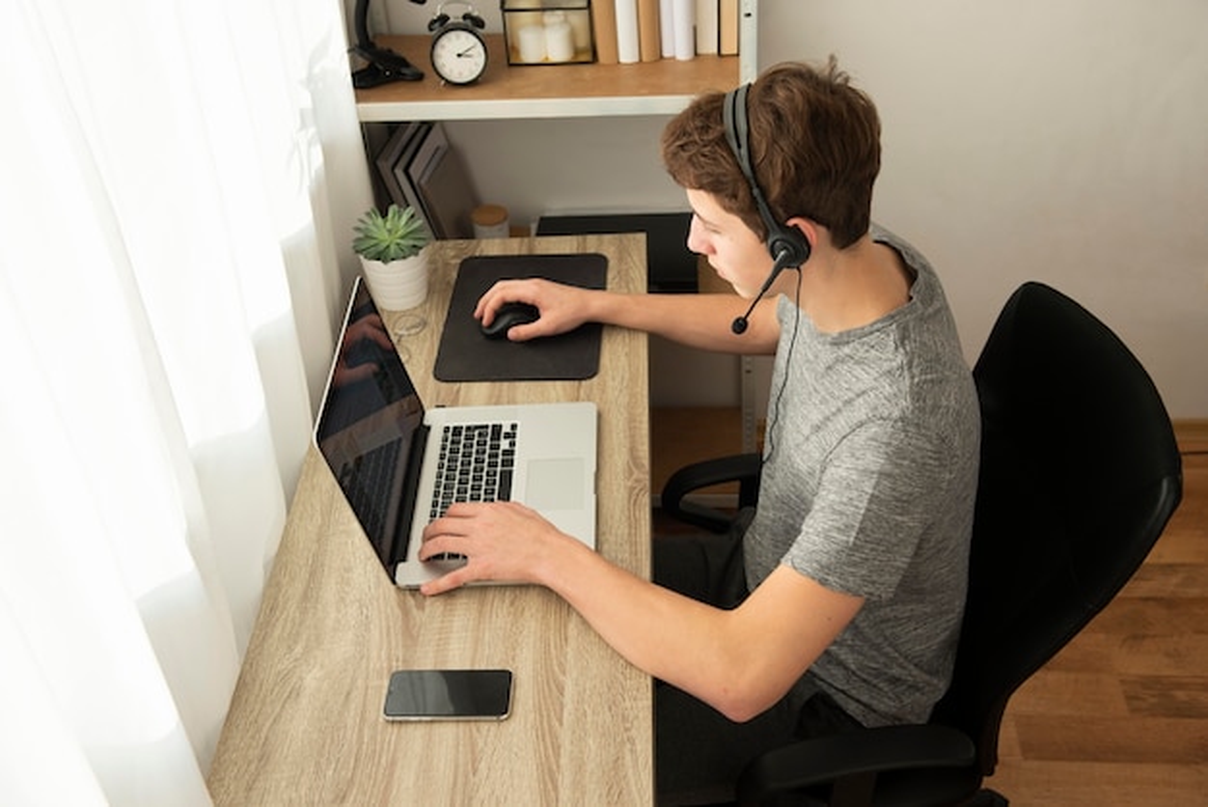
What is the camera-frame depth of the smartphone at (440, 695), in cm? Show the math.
Edge pixels: (385, 695), (511, 694)
Real size across the line of sight ≈ 14.3 cm
Size in pixels = √((511 − 385)² + (695 − 694)²) = 126 px
Focal length ≈ 1160 px
Depth = focal length × real size / size in pixels = 1160 × 14.3 / 126 = 131.7 cm
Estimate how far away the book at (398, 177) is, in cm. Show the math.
Edge pixels: (429, 123), (426, 226)
Real size across the line of sight ≈ 18.8 cm
Size in pixels = √((429 − 426)² + (226 − 123)²) = 103 px
Depth = focal length × real size / size in pixels = 1160 × 18.8 / 103 = 211.7 cm
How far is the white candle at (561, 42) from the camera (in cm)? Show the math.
Edge pixels: (559, 22), (559, 62)
Real size across the line of sight ≈ 7.0 cm
Size in pixels = 62 − 22 = 40 px
Depth = focal length × real size / size in pixels = 1160 × 7.0 / 40 = 203.0 cm
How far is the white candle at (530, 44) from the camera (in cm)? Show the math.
Edge pixels: (532, 25), (532, 63)
Real size across the line of sight ≈ 6.7 cm
Size in pixels = 63 − 25 = 38 px
Depth = focal length × real size / size in pixels = 1160 × 6.7 / 38 = 204.5 cm
